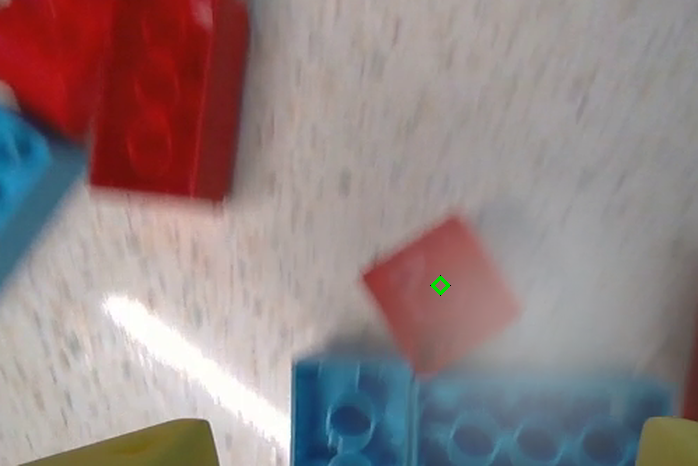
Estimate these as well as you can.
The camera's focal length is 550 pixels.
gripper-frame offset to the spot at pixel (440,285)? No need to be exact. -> Head 0cm right, 0cm up and 5cm forward.
